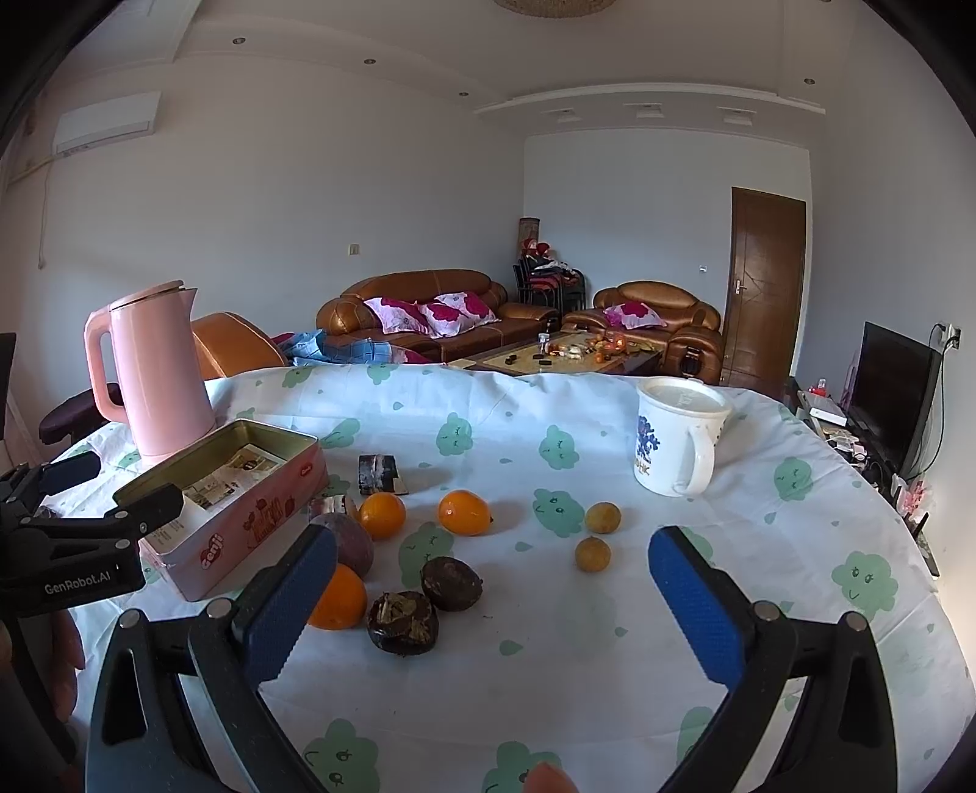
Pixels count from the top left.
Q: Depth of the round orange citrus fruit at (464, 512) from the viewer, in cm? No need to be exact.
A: 28cm.
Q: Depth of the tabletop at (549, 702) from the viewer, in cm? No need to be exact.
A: 16cm.
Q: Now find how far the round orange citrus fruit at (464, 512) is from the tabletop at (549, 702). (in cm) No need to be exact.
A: 16cm.
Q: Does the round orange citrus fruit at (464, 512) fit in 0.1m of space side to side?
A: Yes.
